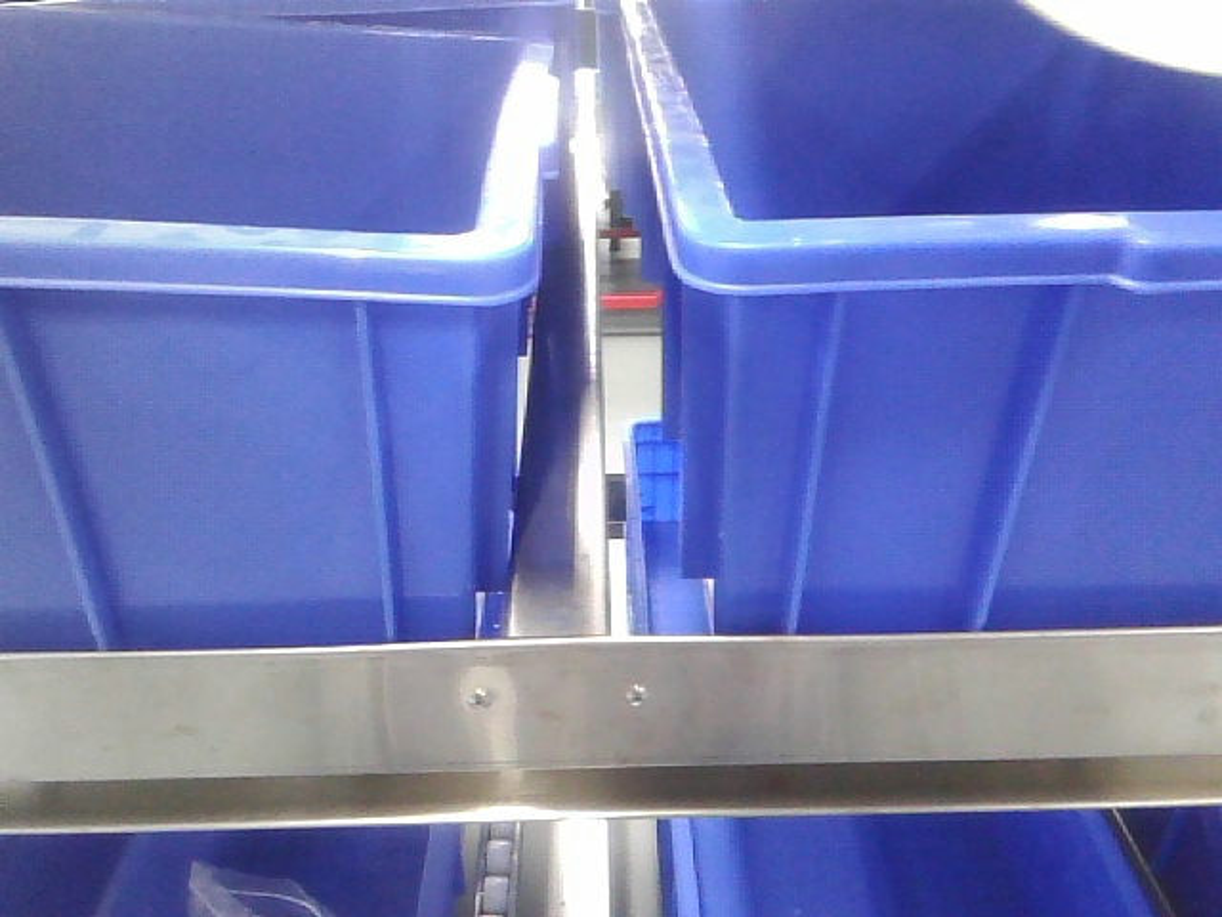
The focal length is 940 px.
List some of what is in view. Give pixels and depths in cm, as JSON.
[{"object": "steel center divider rail", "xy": [560, 585], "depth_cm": 35.8}, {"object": "steel shelf front rail", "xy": [527, 732], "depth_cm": 35.5}, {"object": "upper blue bin", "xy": [270, 268], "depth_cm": 25.1}]
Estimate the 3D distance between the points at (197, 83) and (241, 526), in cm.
35.2
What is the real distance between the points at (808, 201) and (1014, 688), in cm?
46.3
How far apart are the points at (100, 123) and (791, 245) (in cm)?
48.8
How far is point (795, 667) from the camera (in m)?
0.337
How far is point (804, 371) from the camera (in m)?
0.286
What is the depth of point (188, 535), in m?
0.319
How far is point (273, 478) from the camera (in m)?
0.307
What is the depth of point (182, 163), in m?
0.570
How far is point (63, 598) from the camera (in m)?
0.327
